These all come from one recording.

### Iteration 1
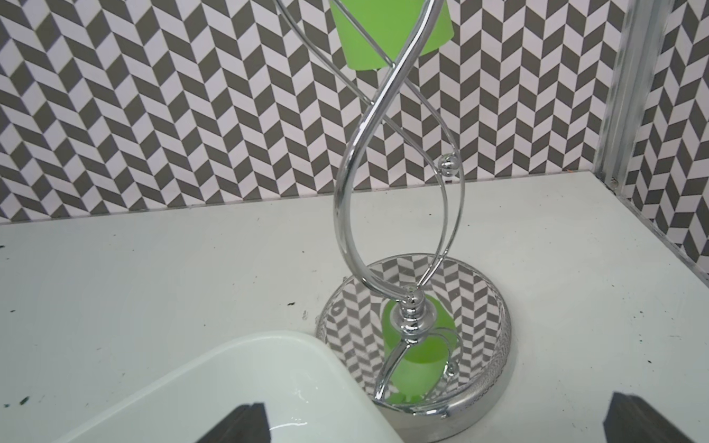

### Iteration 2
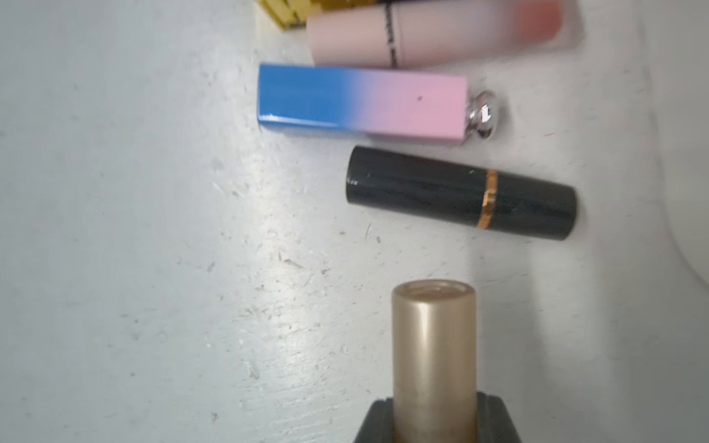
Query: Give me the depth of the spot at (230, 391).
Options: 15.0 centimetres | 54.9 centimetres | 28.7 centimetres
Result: 15.0 centimetres
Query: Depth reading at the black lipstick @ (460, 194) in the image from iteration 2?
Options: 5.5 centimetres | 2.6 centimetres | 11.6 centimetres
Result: 11.6 centimetres
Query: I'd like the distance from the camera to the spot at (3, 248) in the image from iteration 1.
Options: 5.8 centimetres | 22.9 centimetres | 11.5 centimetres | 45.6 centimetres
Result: 45.6 centimetres
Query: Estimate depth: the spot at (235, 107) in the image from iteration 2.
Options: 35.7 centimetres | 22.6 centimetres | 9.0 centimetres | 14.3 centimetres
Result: 14.3 centimetres
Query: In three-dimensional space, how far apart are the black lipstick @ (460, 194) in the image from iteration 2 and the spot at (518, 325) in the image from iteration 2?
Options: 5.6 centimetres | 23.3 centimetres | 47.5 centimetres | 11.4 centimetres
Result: 5.6 centimetres
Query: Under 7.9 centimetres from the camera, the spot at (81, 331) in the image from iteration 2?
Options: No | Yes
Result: No
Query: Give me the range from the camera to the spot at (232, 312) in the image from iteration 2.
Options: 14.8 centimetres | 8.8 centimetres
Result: 14.8 centimetres
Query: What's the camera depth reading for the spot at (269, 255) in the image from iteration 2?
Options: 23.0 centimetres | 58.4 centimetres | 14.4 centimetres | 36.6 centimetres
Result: 14.4 centimetres
